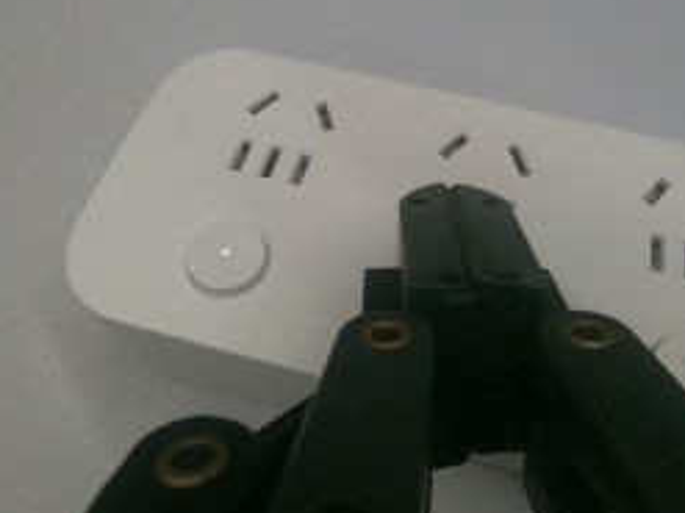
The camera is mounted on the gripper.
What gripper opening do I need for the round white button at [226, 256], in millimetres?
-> 15 millimetres.
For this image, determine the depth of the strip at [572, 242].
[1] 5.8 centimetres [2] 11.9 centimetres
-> [2]
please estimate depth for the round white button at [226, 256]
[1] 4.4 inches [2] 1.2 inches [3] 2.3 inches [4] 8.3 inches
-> [1]
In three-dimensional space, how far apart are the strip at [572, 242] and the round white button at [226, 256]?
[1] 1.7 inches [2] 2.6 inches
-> [2]
